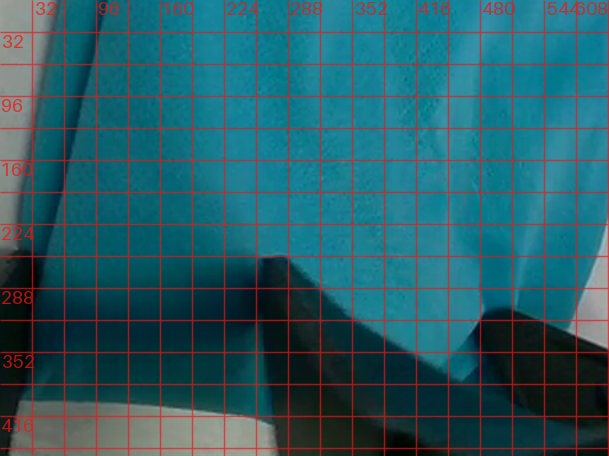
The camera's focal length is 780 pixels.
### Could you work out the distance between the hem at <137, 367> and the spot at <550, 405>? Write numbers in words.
Fourteen centimetres.

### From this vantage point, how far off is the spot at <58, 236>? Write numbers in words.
Fourteen centimetres.

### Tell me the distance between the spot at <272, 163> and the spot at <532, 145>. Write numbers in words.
Twelve centimetres.

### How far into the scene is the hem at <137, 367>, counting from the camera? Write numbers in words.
Sixteen centimetres.

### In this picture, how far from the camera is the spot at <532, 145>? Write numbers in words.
Twenty-six centimetres.

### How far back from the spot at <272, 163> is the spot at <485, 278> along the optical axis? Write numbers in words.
Eight centimetres.

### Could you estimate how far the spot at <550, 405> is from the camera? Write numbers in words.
Twenty-four centimetres.

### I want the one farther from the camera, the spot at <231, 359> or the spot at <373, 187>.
The spot at <373, 187>.

